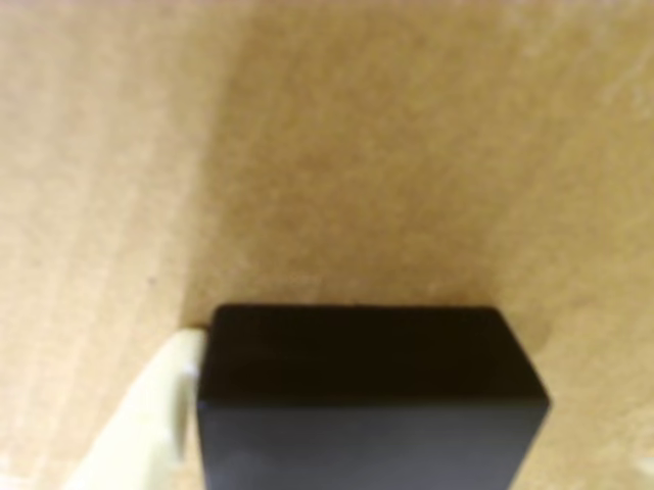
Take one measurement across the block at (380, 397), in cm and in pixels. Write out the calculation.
Real size ≈ 3.9 cm
Edges: (198, 397), (548, 397)
Apparent size = 548 − 198 = 350 px
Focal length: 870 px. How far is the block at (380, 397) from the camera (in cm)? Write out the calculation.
Depth = focal length × real size / apparent size = 870 × 3.9 / 350 = 9.7 cm
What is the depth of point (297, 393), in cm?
9.4
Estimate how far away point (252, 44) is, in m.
0.09
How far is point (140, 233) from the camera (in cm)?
10.0
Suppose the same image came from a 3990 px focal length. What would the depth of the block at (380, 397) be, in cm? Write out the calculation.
Depth = focal length × real size / apparent size = 3990 × 3.9 / 350 = 44.5 cm
